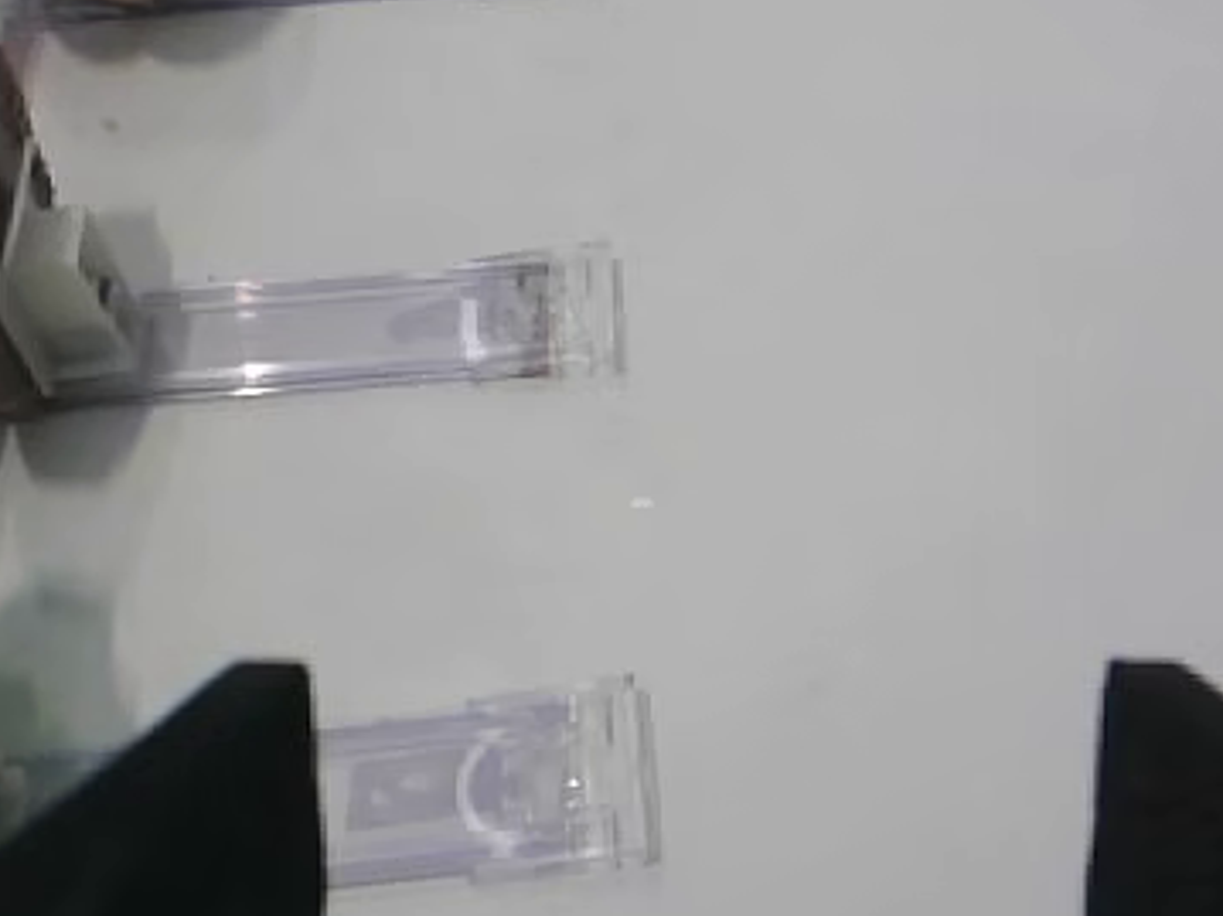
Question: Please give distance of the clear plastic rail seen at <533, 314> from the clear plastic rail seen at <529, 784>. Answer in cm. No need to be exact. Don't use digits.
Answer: thirteen centimetres

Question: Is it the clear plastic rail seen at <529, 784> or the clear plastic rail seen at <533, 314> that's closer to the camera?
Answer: the clear plastic rail seen at <529, 784>

